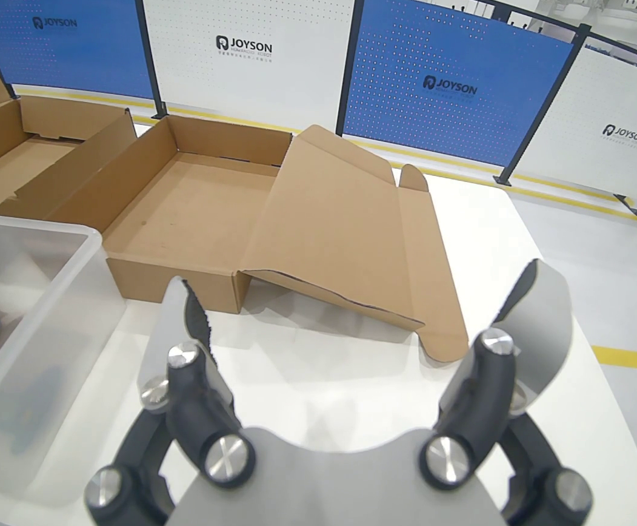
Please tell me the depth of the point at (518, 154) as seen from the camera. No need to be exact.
7 ft

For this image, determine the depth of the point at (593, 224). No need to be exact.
7 ft

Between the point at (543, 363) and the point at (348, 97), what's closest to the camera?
the point at (543, 363)

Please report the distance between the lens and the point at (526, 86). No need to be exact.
6 ft

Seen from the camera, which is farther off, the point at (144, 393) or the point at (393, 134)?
the point at (393, 134)

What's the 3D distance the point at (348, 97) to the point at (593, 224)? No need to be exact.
7 ft

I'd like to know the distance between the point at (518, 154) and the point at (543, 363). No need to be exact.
9 ft

